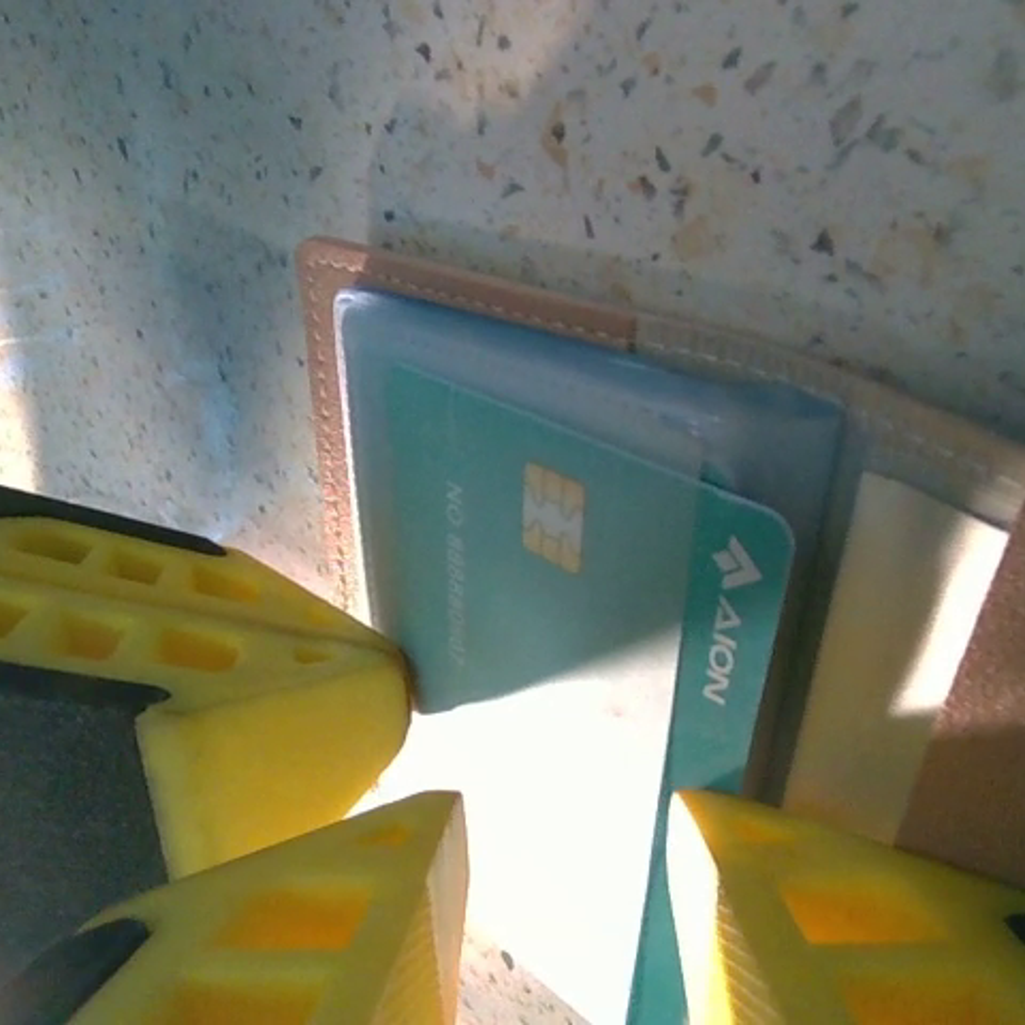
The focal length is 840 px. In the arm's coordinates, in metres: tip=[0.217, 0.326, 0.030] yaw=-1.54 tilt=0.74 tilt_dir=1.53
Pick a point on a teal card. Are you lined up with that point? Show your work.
Teal card: pixel (586, 596)
Where the gripper would land if lowered straight down: (612, 797)
Error right in the image ~ -0.004 m
Error up in the image ~ 0.026 m
Image right, in the arm's axes = (cos(yaw), sin(yaw)) = (cos(-1.54), sin(-1.54)) = (0.031, -1.000)
Image up, in the arm's axes = (-sin(yaw), cos(yaw)) = (1.000, 0.031)
Move = error right * image right + error up * image up = -0.004 * (0.031, -1.000) + 0.026 * (1.000, 0.031) = (0.026, 0.005) m
New position = tip + move = (0.217, 0.326) + (0.026, 0.005) = (0.243, 0.331) m
Length of the move = sqrt(0.026**2 + 0.005**2) = 0.026 m
Lined up (within 0.02 m)? 0.026 >= 0.02, so no
